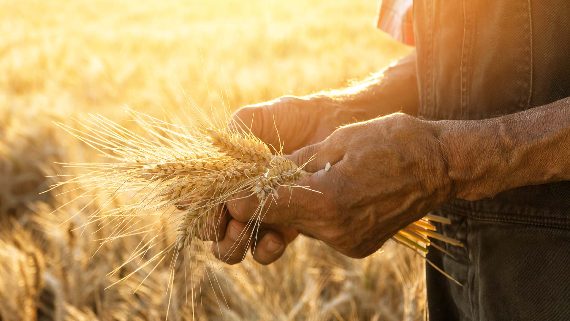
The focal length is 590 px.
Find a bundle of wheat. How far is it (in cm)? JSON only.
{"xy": [188, 180], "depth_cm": 49.1}
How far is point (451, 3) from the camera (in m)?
0.514
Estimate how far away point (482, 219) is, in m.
0.516
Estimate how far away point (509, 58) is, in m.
0.491
